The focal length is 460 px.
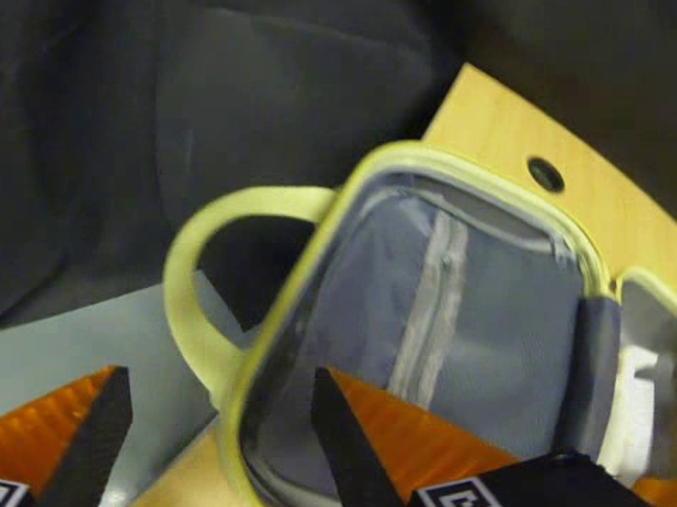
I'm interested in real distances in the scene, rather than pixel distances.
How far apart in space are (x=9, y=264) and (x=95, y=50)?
460 millimetres

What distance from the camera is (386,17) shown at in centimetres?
50.0

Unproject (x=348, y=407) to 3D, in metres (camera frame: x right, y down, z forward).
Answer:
(0.005, 0.052, 0.129)

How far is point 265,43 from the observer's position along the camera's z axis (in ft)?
1.714

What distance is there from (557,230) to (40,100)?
1.958 feet

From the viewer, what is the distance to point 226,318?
1057 mm

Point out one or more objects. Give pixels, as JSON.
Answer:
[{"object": "pump bottle", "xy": [635, 391]}]

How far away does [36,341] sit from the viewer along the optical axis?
90.1 cm

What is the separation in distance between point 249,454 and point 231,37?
0.535m

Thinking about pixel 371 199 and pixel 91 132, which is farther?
pixel 91 132

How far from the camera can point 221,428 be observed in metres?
0.208

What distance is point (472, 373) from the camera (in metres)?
0.316

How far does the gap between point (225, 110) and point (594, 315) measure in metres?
0.547

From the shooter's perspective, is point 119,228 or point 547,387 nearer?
point 547,387

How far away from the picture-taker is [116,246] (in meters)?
0.820

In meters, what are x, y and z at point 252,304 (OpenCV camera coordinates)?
(-0.188, 0.131, 0.990)

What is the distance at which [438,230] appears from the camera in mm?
370

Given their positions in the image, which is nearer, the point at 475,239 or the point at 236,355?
the point at 236,355
